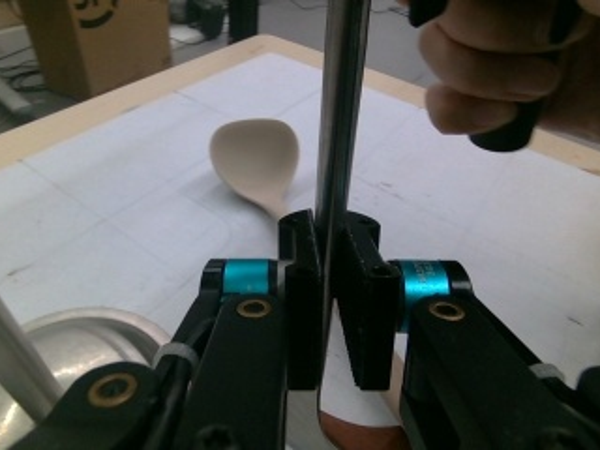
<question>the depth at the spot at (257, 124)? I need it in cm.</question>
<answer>The depth is 36.7 cm.</answer>
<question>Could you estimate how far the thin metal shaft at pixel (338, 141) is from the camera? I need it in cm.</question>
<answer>The camera is 8.7 cm from the thin metal shaft at pixel (338, 141).</answer>
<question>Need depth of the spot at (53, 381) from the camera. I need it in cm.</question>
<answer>Maybe 19.6 cm.</answer>
